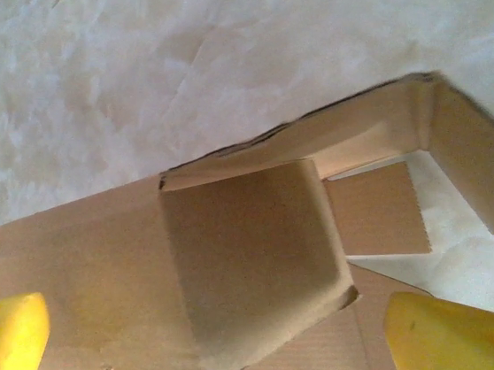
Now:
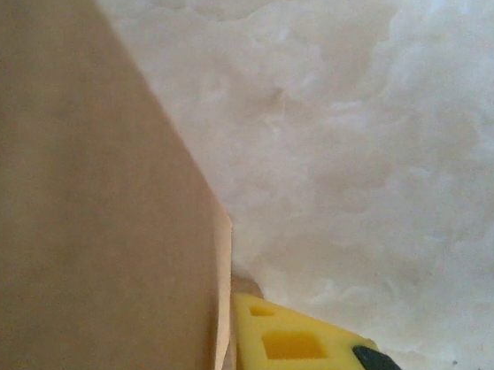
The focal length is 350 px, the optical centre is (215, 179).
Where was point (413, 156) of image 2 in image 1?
out of view
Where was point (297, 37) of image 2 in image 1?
out of view
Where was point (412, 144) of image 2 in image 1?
out of view
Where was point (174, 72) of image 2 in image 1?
[315, 52]
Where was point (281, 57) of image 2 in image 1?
[410, 11]
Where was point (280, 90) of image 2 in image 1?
[414, 42]
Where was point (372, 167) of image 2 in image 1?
out of view
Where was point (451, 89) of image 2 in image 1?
out of view
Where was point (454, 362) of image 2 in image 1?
out of view
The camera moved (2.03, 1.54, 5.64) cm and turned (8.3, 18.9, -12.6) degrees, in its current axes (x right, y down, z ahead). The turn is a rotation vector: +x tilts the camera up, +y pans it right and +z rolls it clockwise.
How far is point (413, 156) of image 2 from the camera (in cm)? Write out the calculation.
In image 1: out of view, so can't triangulate
Depth by eye ~ 14.6 cm
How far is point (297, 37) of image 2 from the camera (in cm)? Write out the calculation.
In image 1: out of view, so can't triangulate
Depth by eye ~ 16.6 cm
